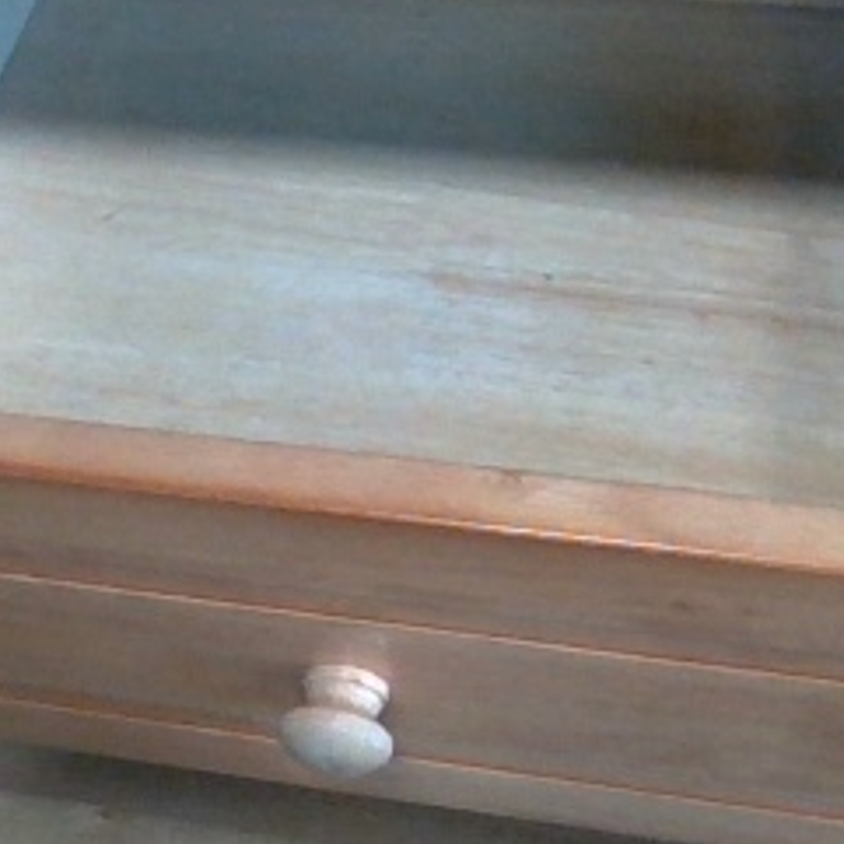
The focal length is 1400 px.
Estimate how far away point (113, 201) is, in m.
0.435
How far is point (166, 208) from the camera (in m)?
0.433
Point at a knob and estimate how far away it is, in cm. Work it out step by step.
Pixel: (337, 733)
Endpoints: (281, 721), (379, 721)
Span in the image = 379 - 281 = 98 px
Physical span ≈ 2.2 cm
Distance from the camera = focal length * physical span / span in the image = 1400 * 2.2 / 98 = 31.4 cm
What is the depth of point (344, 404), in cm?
39.4
